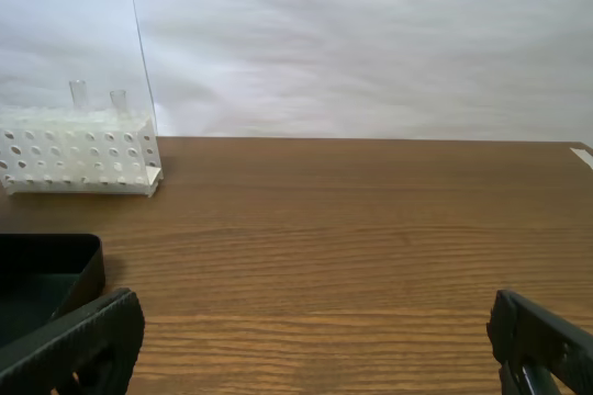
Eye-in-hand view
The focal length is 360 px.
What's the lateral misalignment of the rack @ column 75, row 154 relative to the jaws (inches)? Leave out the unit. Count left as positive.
12.0

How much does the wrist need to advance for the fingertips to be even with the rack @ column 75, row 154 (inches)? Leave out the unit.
11.6

